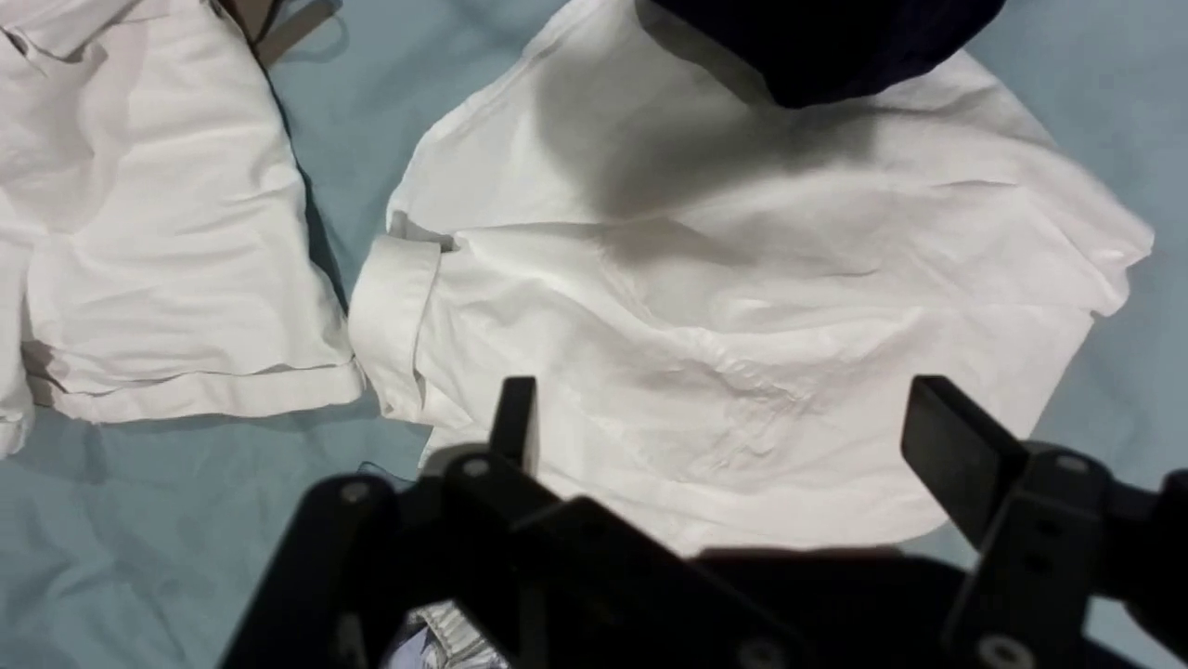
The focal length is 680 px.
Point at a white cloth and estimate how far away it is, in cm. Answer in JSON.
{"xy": [742, 278], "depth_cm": 34.8}
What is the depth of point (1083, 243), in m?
0.345
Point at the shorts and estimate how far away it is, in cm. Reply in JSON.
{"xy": [176, 214], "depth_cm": 42.0}
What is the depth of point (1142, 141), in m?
0.353
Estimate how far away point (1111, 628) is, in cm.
46.5
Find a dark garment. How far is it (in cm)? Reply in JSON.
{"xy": [836, 42], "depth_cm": 32.9}
